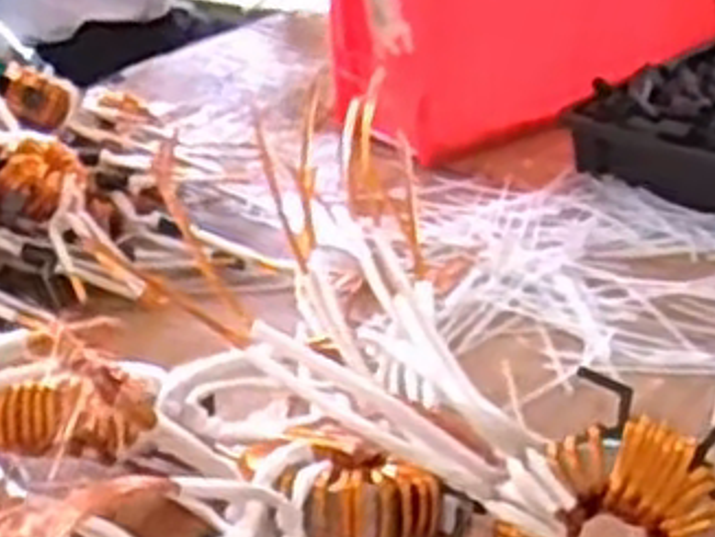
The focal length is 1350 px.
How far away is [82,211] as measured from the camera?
1.08 metres

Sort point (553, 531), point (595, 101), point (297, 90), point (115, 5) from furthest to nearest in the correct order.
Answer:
1. point (115, 5)
2. point (297, 90)
3. point (595, 101)
4. point (553, 531)

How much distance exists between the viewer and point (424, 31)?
1.21 meters

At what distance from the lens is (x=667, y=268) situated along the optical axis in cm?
103.9

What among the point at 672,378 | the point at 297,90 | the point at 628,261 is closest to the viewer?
the point at 672,378

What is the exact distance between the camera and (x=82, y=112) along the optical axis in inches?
46.62

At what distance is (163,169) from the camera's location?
1177 mm

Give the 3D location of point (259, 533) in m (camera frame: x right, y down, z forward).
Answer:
(-0.050, 0.135, 0.696)

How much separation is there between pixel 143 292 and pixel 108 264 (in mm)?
39

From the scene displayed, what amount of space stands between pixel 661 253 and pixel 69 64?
0.96 metres

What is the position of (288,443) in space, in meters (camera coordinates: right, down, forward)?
(-0.037, 0.094, 0.731)

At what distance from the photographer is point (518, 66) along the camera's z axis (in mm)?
1253

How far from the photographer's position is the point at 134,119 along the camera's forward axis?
1.22 meters

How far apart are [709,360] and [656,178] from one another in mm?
259

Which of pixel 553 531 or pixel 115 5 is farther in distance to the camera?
pixel 115 5

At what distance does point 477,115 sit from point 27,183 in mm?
425

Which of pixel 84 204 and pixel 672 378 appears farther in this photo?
pixel 84 204

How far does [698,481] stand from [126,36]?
128.5 centimetres

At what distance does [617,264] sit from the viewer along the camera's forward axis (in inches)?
41.28

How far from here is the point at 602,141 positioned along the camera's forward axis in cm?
116.8

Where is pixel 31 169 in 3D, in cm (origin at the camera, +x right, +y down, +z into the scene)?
(-25.4, -7.7, 105.5)

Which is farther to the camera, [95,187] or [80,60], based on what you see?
[80,60]

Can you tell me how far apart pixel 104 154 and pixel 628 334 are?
1.558ft
